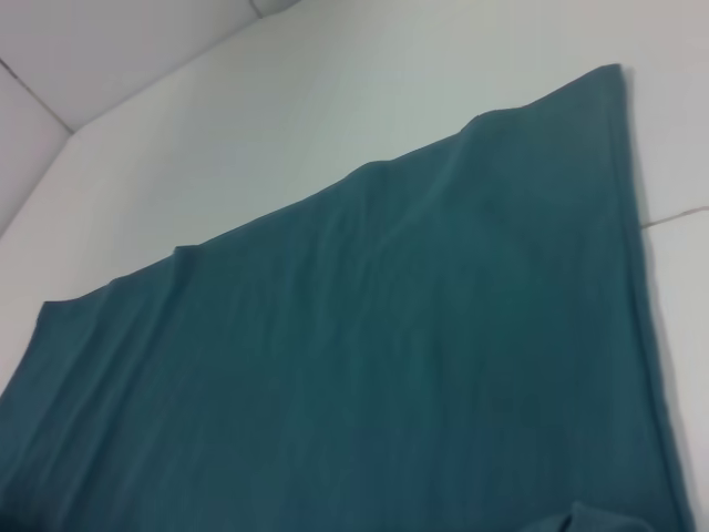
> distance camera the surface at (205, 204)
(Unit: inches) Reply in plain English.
Measured from the camera, the surface at (205, 204) is 24.0 inches away.
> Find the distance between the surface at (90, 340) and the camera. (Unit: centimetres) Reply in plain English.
The surface at (90, 340) is at a depth of 55.0 centimetres.
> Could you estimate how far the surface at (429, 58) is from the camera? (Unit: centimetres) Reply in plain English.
The distance between the lens and the surface at (429, 58) is 55.5 centimetres.
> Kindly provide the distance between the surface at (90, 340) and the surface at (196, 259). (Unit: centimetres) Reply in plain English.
In the real scene, the surface at (90, 340) and the surface at (196, 259) are separated by 11.0 centimetres, point to point.
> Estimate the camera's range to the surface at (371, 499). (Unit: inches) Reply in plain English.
The camera sees the surface at (371, 499) at a depth of 11.6 inches.
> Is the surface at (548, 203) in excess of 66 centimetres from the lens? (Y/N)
N
